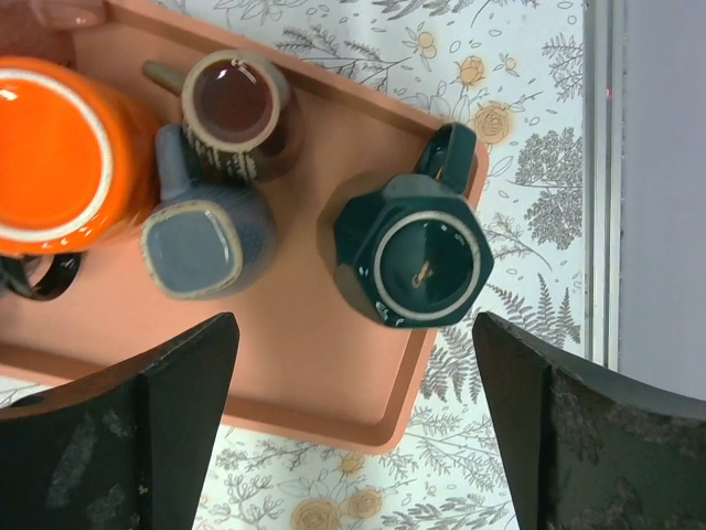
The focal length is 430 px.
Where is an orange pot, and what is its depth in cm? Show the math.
Position in the image: (79, 187)
Opposite edges: (79, 75), (79, 250)
Size in pixels = 250 − 75 = 175 px
Real size ≈ 7.4 cm
Depth = focal length × real size / size in pixels = 430 × 7.4 / 175 = 18.2 cm
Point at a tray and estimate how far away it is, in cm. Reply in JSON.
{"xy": [324, 375], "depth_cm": 30.7}
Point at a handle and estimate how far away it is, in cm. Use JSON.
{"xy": [445, 160], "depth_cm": 21.6}
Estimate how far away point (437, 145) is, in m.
0.267
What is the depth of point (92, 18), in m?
0.221
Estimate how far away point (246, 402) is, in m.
0.297
